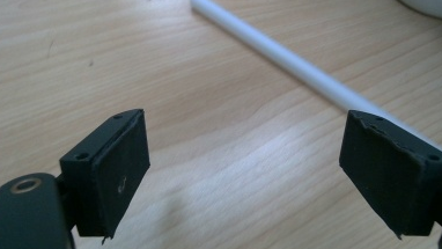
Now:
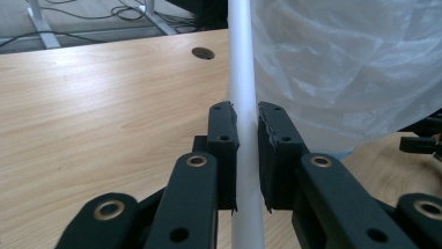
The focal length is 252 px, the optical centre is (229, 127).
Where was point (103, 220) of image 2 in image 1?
on the gripper
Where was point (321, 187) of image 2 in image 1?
on the gripper
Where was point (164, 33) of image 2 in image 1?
out of view
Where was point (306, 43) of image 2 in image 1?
out of view
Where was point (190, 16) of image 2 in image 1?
out of view
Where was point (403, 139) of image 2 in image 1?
out of view
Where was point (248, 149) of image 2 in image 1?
moved
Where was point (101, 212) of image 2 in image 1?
on the gripper
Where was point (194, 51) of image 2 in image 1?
out of view
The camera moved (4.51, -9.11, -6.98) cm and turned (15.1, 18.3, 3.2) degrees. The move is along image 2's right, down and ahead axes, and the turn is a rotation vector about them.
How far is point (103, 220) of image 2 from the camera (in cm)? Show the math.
Match in image 1: it moves with the camera, so can't triangulate
Estimated depth ≈ 5.5 cm
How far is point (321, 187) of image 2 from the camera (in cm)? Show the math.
Match in image 1: it moves with the camera, so can't triangulate
Estimated depth ≈ 6.4 cm
